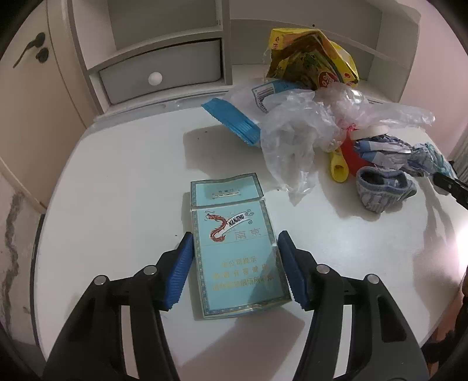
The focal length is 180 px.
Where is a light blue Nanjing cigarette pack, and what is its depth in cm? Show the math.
Location: (234, 248)
Opposite edges: (194, 251), (276, 240)
Apparent size = √((276 - 194)² + (251 - 240)²) = 83 px
True size ≈ 5.5 cm
Depth = focal length · true size / apparent size = 180 · 5.5 / 83 = 11.9 cm
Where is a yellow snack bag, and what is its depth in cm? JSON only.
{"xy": [310, 58], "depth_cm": 12.9}
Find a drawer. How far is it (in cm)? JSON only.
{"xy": [158, 76], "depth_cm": 26.2}
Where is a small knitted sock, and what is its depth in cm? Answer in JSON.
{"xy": [383, 188], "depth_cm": 12.2}
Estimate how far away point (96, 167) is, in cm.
18.9
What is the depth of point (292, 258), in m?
0.089
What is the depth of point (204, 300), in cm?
9.4
